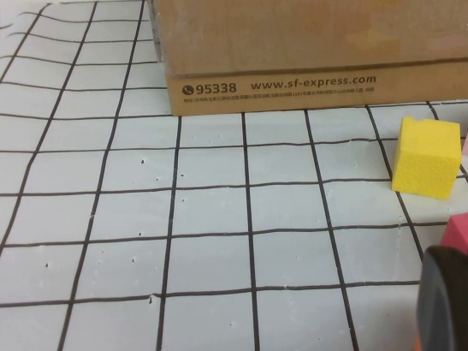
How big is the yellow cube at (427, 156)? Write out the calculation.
Real span ≈ 5.0 cm
Edge pixels: (422, 194), (433, 120)
Span in the image = √((433 - 422)² + (194 - 120)²) = 75 px
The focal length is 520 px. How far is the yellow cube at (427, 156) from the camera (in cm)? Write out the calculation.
Distance = focal length · real span / span in the image = 520 · 5.0 / 75 = 34.7 cm
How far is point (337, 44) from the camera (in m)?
0.378
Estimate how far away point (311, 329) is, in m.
0.274
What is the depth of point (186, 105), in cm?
40.6
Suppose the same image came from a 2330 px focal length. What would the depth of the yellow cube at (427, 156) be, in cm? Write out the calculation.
Distance = focal length · real span / span in the image = 2330 · 5.0 / 75 = 155.3 cm
